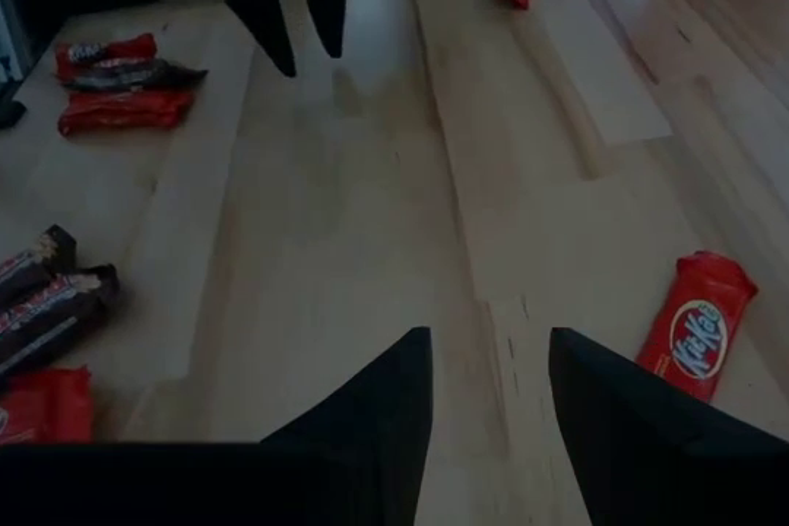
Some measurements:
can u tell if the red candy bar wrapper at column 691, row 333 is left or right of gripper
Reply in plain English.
Right, no doubt.
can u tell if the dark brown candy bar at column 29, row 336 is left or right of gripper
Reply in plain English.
Left, no doubt.
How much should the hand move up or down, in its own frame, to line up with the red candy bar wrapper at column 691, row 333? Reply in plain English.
Move the gripper 39 mm down.
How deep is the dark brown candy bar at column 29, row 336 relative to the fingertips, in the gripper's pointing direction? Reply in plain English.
About 97 mm, forward only.
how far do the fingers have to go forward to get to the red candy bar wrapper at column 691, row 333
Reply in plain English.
Close to 77 mm.
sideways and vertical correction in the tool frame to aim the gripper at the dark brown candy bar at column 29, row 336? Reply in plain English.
It's 207 mm left and 52 mm down in the gripper's frame.
